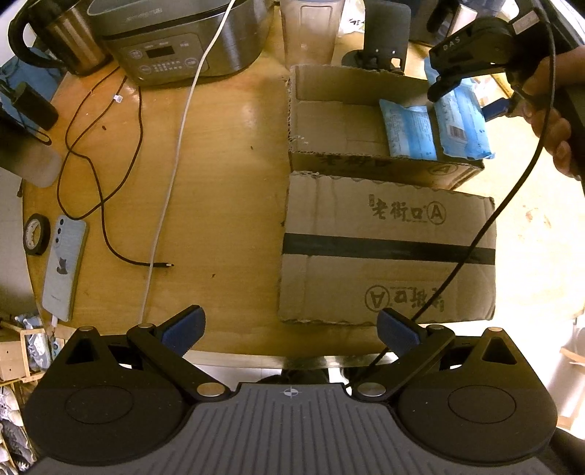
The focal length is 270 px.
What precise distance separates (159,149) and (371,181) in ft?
0.959

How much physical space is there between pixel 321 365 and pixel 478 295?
193 millimetres

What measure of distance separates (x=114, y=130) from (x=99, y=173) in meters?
0.077

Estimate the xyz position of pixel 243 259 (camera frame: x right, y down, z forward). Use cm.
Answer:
(-5.6, 1.4, 31.8)

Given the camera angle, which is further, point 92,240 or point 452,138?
point 92,240

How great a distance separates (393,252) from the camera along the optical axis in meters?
0.231

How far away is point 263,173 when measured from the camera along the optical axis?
334mm

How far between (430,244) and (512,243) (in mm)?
234

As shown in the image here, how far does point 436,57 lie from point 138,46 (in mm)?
336

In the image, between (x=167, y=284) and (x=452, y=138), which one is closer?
(x=452, y=138)

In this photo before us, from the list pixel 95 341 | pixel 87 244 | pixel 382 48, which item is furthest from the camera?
pixel 87 244

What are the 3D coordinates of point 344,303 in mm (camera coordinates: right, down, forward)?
(46, 48, 224)

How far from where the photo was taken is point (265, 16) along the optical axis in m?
0.294

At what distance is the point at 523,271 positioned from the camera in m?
0.315

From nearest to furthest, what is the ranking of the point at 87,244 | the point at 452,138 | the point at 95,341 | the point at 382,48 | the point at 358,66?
the point at 95,341 → the point at 452,138 → the point at 382,48 → the point at 87,244 → the point at 358,66

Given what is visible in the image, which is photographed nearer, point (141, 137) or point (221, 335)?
point (221, 335)

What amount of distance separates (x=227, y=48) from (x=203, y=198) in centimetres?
20.0

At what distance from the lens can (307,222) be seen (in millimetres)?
235

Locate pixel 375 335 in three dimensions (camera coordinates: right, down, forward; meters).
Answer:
(0.102, 0.107, 0.304)

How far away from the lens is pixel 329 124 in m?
0.340

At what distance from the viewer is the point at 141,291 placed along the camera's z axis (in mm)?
312

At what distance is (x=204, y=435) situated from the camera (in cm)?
4.4

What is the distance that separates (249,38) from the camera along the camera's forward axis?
0.281 metres
